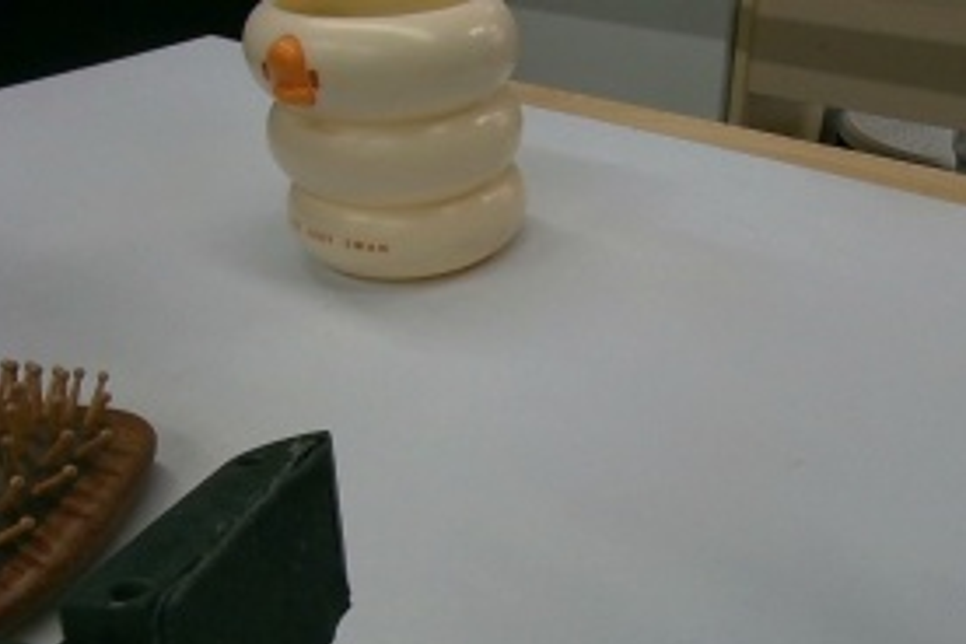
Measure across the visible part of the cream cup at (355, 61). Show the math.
True span ≈ 9.3 cm
Edges: (250, 61), (512, 61)
Span in pixels = 512 - 250 = 262 px
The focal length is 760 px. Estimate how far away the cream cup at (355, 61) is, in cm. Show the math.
Depth = focal length · true span / span in pixels = 760 · 9.3 / 262 = 27.0 cm
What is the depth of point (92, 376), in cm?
26.6
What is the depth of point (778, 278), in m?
0.319
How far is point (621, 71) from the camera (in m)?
1.523
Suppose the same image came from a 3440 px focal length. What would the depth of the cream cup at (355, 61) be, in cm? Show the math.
Depth = focal length · true span / span in pixels = 3440 · 9.3 / 262 = 122.1 cm
